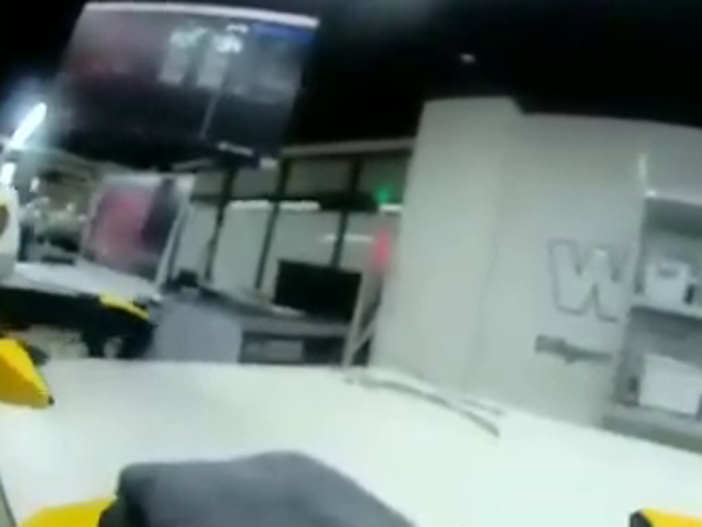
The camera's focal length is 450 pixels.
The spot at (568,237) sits 2.70 metres from the camera.
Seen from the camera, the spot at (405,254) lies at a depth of 3.12 metres.
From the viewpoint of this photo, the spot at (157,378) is 0.72 metres away.
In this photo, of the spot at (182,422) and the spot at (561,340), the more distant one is the spot at (561,340).
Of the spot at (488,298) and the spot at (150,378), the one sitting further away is the spot at (488,298).
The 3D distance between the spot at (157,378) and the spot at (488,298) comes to 2.52 metres.
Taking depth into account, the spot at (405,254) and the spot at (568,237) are 1.12 metres apart.
